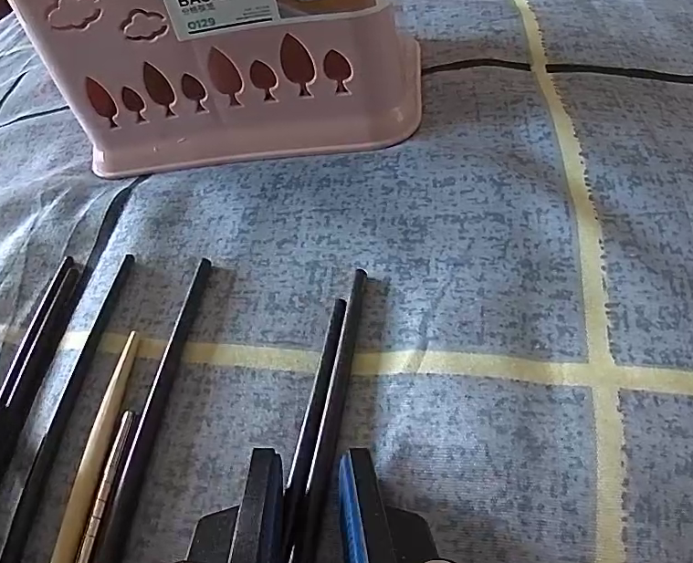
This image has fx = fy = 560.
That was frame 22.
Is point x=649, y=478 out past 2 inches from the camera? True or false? true
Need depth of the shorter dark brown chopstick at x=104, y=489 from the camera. about 5 inches
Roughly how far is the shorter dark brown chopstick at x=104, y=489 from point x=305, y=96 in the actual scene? about 6 inches
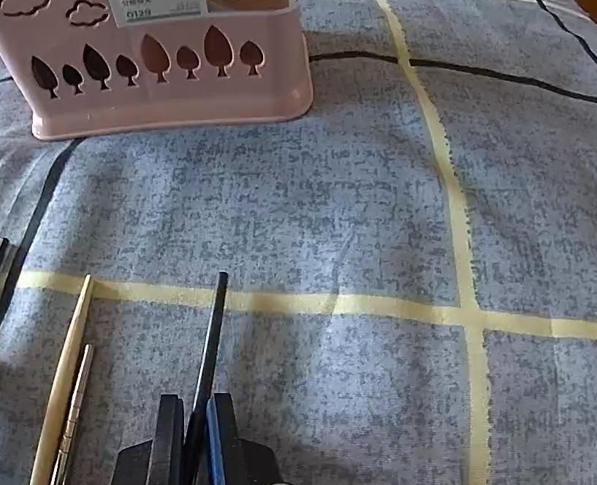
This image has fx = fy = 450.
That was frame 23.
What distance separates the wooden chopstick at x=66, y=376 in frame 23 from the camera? about 5 inches
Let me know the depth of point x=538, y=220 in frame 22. about 6 inches
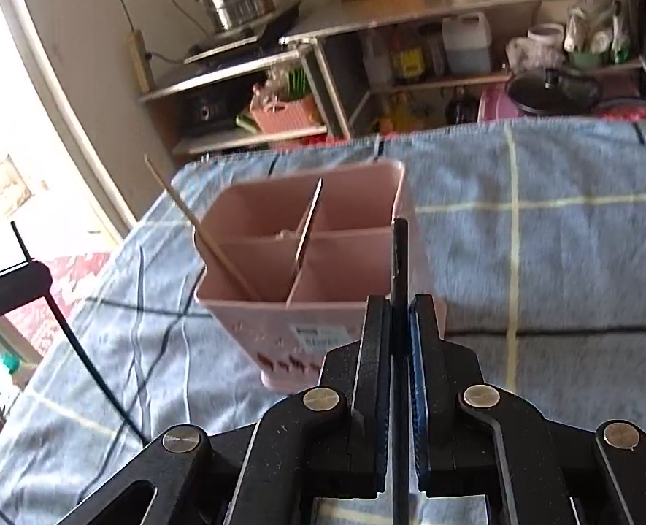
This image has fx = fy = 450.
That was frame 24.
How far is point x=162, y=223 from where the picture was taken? about 25 inches
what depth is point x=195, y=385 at about 15 inches
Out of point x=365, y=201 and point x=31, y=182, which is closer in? point x=365, y=201
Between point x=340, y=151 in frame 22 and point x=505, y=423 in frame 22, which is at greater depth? point x=340, y=151 in frame 22
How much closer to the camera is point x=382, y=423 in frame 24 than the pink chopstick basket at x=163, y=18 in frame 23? 3 inches
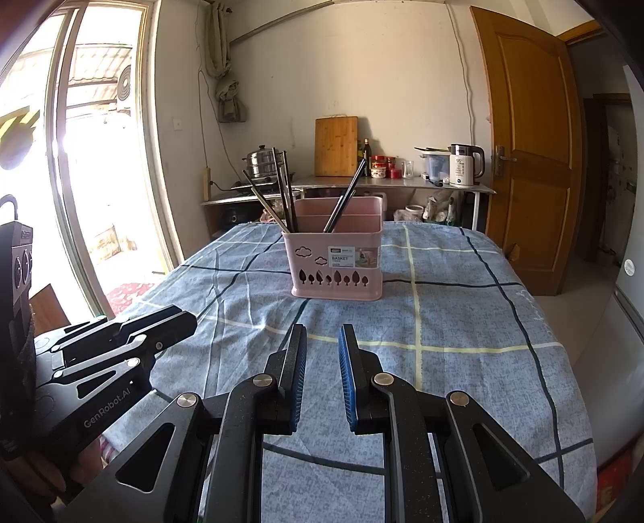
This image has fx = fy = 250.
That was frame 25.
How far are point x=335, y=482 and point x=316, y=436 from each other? about 2 inches
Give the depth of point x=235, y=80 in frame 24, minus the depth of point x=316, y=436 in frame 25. 52 inches
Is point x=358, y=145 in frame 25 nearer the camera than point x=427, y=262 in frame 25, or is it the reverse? point x=427, y=262 in frame 25
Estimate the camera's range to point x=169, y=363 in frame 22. about 6 inches
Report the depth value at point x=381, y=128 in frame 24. about 60 inches
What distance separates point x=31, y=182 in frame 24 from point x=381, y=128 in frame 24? about 138 inches
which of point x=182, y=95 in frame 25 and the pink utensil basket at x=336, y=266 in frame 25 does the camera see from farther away point x=182, y=95 in frame 25
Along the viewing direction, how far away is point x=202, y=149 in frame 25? about 57 inches
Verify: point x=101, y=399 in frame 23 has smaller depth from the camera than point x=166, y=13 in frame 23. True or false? true
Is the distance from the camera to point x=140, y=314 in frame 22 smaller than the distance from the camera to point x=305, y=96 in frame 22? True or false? true
